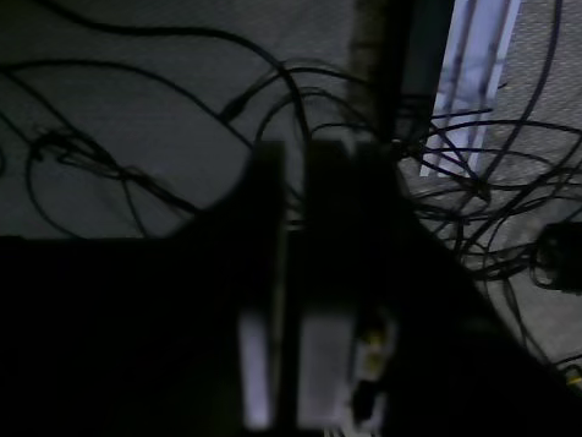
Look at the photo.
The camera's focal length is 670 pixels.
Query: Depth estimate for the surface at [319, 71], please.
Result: Approximately 27.1 in.
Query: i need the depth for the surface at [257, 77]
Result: Approximately 27.5 in.
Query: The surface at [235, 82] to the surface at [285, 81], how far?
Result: Approximately 2.1 in.
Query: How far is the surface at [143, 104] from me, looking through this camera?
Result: Approximately 28.7 in.
